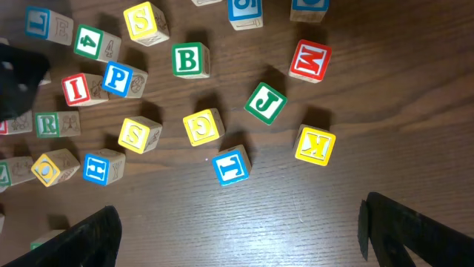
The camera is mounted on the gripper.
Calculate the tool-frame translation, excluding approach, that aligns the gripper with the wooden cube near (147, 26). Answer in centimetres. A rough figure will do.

To center the wooden cube near (147, 26) on the tool axis, the gripper moves 9 cm to the left and 7 cm up.

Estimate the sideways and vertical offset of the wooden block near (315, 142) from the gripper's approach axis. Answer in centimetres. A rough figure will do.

The gripper should go 7 cm to the right and 3 cm down.

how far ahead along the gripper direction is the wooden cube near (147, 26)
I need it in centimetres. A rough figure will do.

I'd say 18 cm.

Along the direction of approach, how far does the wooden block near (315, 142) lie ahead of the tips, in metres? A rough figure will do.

Estimated 0.12 m.

